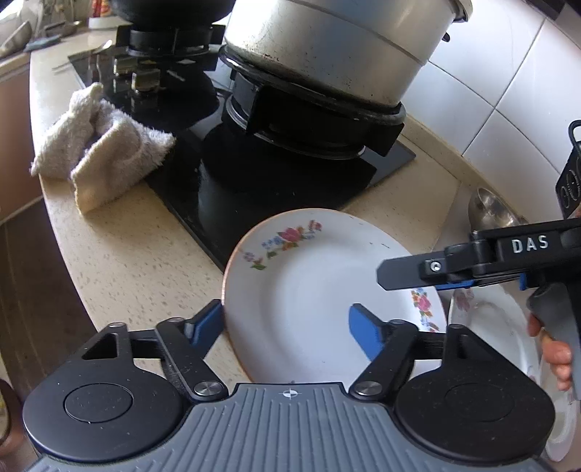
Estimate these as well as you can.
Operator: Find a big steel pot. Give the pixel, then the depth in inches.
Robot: (326, 54), 7.2 inches
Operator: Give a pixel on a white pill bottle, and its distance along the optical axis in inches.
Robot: can't see any white pill bottle
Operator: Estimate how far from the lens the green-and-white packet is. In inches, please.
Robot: green-and-white packet not found
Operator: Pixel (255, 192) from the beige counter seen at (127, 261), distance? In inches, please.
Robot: 4.7
